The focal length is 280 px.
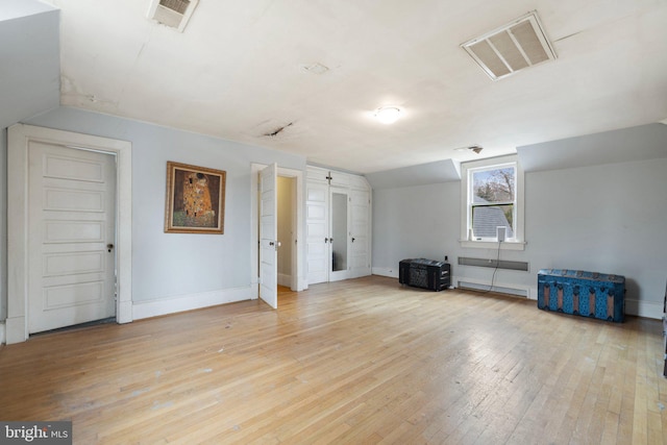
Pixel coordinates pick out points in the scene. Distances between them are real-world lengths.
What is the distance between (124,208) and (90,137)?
909mm

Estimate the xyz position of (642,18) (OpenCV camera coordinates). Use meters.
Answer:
(1.96, -1.29, 1.79)

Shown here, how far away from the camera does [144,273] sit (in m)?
3.70

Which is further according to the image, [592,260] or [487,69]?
[592,260]

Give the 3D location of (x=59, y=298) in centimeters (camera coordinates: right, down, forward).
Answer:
(-320, 89, 331)

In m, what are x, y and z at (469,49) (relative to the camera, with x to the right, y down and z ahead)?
(1.03, -1.31, 2.14)

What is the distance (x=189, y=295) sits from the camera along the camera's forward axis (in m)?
4.07

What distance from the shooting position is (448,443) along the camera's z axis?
1.63 meters

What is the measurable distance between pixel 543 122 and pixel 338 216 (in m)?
4.21

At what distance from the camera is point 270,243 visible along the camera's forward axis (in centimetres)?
427

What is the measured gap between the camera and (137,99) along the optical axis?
3.07 metres

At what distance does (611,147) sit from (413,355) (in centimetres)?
422

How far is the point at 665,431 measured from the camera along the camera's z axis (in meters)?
1.75

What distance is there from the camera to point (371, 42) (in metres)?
2.08

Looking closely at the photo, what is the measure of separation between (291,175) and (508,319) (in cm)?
416

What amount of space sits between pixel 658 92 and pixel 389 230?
197 inches

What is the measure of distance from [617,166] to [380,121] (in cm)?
381

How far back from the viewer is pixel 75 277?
11.2 feet

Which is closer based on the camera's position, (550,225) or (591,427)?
(591,427)

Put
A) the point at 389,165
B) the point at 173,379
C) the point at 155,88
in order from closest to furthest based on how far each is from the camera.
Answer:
the point at 173,379
the point at 155,88
the point at 389,165

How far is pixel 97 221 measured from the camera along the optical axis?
11.7 feet

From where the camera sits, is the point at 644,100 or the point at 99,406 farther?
the point at 644,100

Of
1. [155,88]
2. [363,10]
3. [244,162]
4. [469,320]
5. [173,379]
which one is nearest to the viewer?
[363,10]
